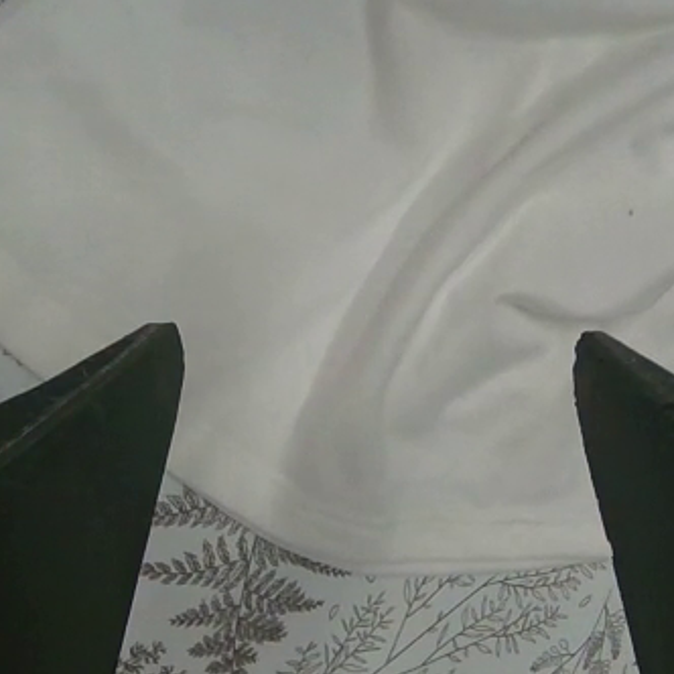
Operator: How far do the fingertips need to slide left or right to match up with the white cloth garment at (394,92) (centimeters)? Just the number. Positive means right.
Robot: 0.5
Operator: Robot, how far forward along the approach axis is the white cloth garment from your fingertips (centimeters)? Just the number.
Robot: 12.0
